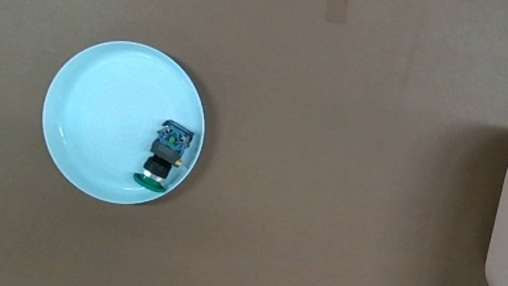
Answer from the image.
For the light blue plate, the width is 0.186 m.
The light blue plate is at a depth of 0.594 m.
